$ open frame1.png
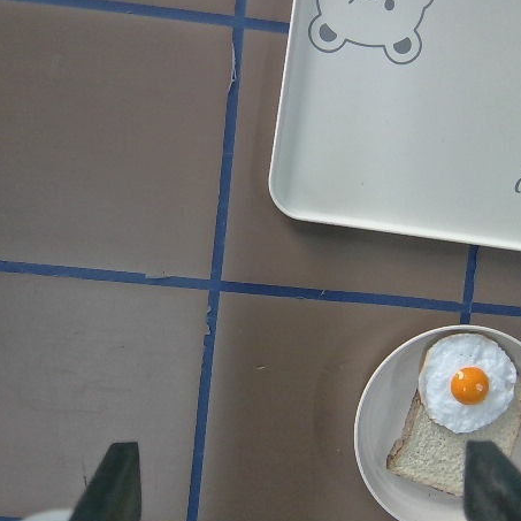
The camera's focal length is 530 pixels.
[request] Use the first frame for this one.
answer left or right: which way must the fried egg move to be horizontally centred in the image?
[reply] left
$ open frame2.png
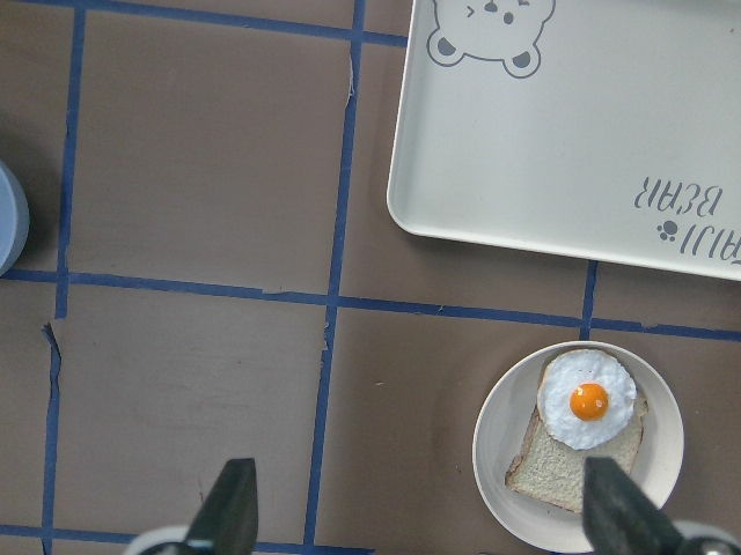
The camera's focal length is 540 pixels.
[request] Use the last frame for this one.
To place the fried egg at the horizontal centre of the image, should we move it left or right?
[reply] left
